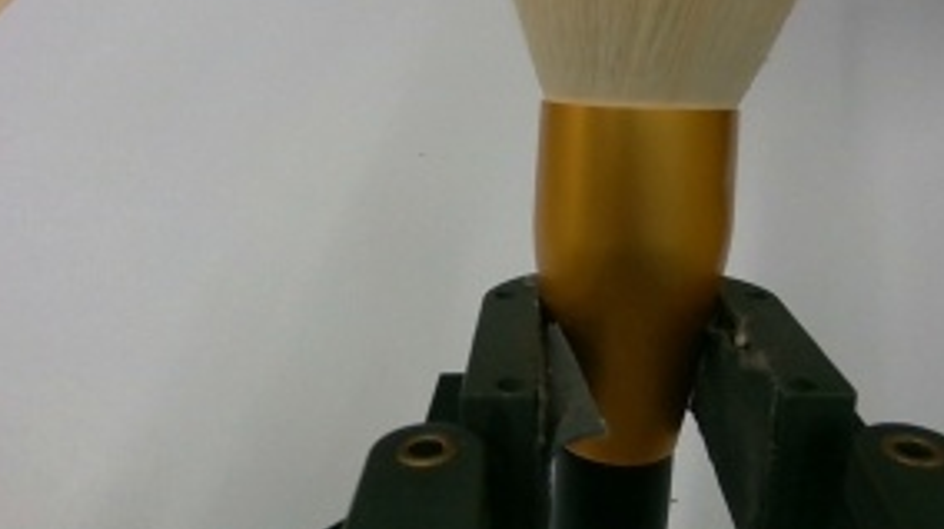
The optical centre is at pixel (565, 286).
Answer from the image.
What would the coordinates of the gold ferrule be in the camera's reference frame (x right, y down, z forward), in mm?
Answer: (8, -13, 80)
